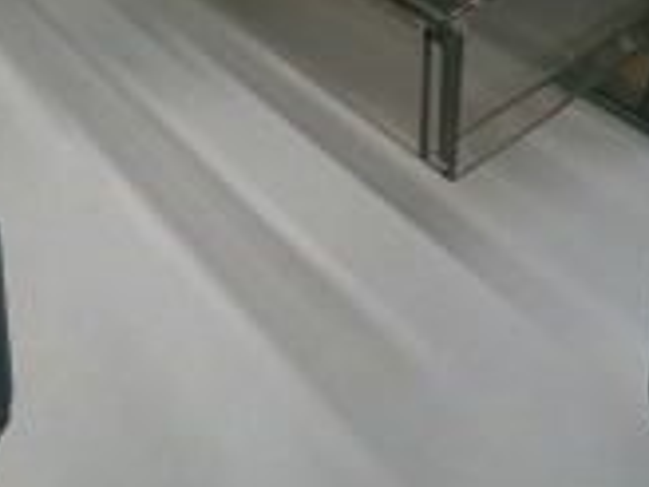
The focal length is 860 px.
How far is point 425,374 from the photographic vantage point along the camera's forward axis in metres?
0.16

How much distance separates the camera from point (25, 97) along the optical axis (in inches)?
8.46

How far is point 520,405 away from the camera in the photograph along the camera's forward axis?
0.16 metres

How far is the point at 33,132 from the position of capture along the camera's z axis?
205 millimetres

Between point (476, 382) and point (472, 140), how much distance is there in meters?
0.04

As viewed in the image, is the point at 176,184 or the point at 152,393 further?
the point at 176,184

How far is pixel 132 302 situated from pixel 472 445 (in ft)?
0.23

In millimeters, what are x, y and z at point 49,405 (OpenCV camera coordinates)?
(-50, 29, 153)

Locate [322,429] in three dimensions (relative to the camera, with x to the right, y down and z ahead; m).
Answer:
(-0.001, 0.032, 0.152)

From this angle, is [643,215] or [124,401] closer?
[124,401]

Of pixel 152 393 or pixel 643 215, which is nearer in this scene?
pixel 152 393

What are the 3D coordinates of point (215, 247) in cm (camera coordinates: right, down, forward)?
(-2.3, 0.1, 18.0)

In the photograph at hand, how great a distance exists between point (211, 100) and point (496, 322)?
0.09m

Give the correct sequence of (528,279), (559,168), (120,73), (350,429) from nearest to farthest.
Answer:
(350,429), (528,279), (559,168), (120,73)

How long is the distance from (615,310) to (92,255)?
0.344 ft

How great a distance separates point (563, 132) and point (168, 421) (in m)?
0.12

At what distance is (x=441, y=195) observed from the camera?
192 mm

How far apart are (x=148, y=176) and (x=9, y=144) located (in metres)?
0.04

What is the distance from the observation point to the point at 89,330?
0.16m

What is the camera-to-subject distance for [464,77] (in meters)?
0.14

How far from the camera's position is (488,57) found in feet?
0.45

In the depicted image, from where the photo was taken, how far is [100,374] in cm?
15.8

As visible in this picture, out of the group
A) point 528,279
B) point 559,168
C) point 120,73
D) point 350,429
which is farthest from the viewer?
point 120,73
